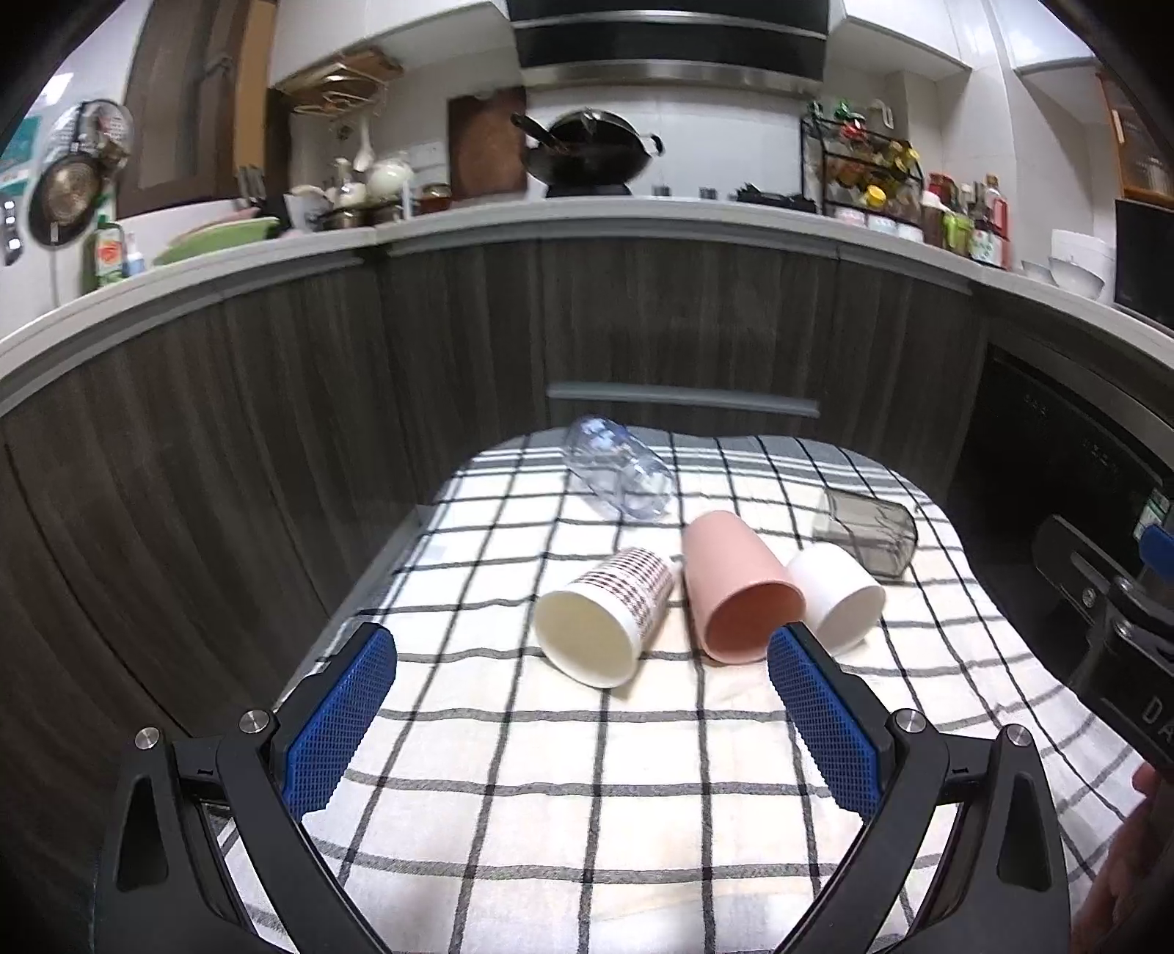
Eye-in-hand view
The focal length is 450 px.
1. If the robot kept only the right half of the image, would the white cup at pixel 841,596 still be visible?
yes
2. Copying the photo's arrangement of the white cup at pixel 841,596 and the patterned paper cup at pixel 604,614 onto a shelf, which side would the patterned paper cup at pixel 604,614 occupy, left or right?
left
